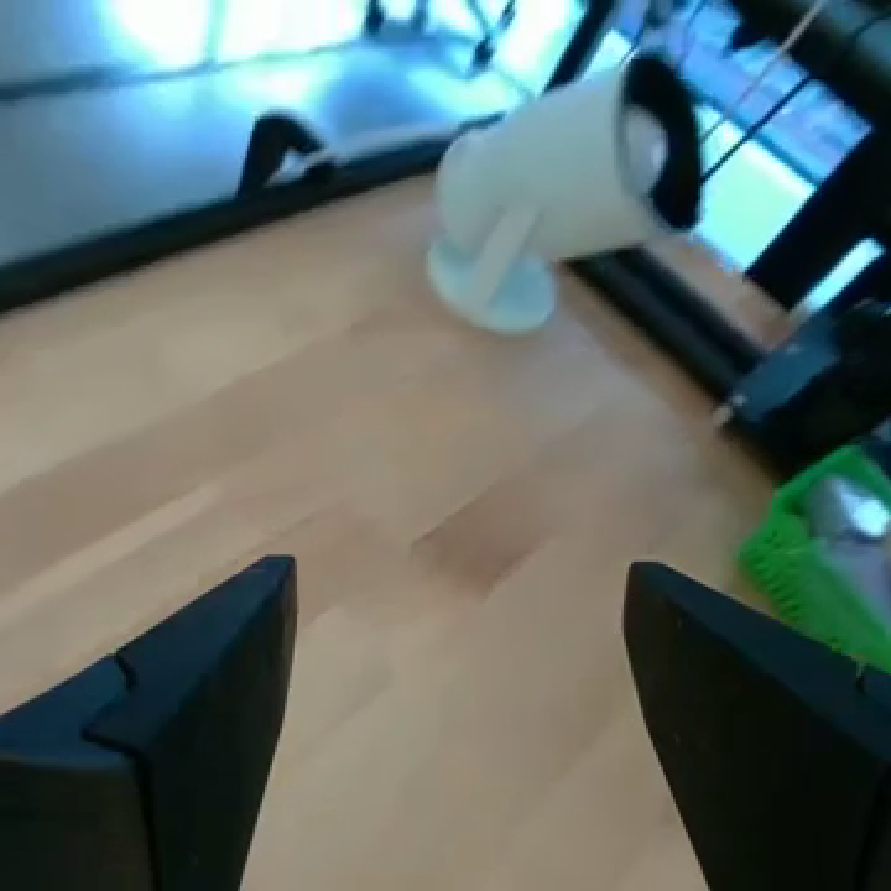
**Question:** how far do I still have to push forward to be even with the basket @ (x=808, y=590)
Use centimetres. Digits only.
**Answer:** 32.7

**Question:** Is the basket right of the gripper or left of it?
**Answer:** right

